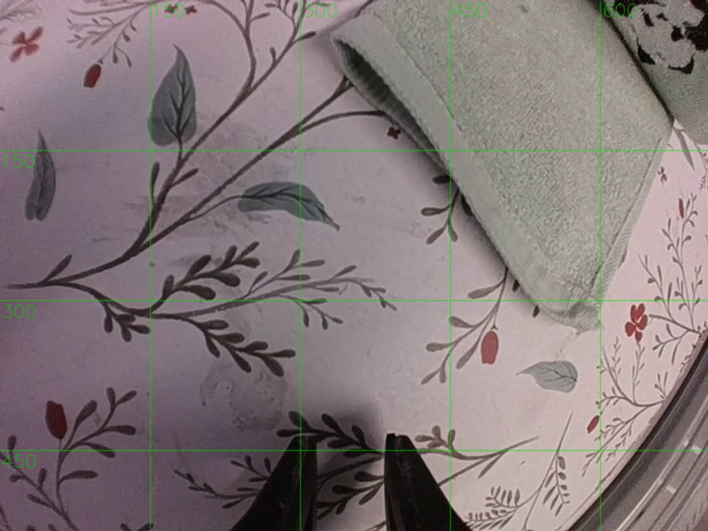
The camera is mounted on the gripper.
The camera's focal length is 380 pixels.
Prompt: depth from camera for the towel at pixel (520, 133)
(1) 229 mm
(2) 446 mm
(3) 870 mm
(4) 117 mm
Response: 4

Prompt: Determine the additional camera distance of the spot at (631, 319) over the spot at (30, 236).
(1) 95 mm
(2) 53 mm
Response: 2

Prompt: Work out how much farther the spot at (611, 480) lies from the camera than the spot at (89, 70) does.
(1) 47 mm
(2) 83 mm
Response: 1

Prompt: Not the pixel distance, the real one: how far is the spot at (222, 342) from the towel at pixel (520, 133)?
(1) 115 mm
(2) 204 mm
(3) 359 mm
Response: 1

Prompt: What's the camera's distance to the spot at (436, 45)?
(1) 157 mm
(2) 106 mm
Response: 2

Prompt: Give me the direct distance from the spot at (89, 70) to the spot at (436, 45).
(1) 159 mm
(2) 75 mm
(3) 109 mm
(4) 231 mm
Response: 3

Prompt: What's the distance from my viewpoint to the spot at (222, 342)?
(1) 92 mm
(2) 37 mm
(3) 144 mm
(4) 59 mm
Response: 1

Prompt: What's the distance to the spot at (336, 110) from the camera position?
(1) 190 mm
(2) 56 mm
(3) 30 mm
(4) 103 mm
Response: 4

